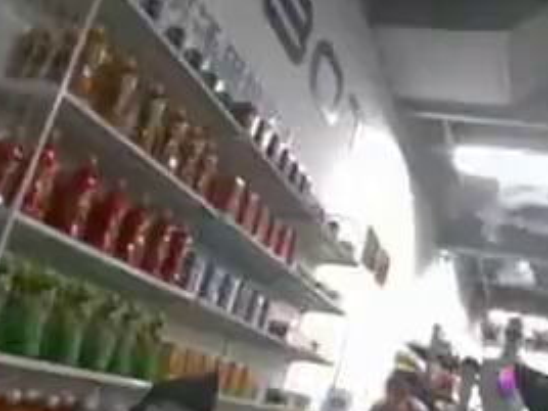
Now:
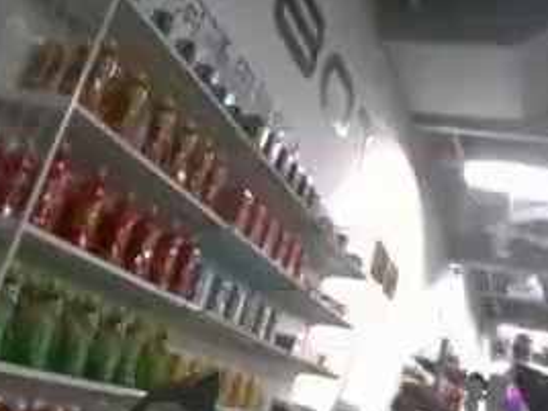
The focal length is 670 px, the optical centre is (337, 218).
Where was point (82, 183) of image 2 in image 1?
[73, 171]
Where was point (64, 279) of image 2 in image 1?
[56, 267]
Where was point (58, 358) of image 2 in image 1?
[52, 348]
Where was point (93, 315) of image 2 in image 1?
[85, 304]
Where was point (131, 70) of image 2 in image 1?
[120, 57]
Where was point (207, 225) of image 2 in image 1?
[199, 213]
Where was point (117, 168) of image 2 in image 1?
[108, 157]
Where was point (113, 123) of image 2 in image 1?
[103, 111]
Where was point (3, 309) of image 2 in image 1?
out of view
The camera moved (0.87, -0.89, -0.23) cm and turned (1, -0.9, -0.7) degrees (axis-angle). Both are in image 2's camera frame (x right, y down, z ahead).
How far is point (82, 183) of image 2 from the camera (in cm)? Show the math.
In image 1: (73, 171)
Lens distortion: small
With the camera's turn undone = (73, 171) rotated by (-1, 0.9, 0.7) degrees = (86, 180)
Shift in x = 86 − 82 = 4 px, too small to triangulate
Depth ≈ 179.6 cm
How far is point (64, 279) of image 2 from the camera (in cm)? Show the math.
In image 1: (56, 267)
Lens distortion: small
With the camera's turn undone = (56, 267) rotated by (-1, 0.9, 0.7) degrees = (67, 275)
Shift in y = 275 − 279 = -4 px, too small to triangulate
Depth ≈ 181.2 cm
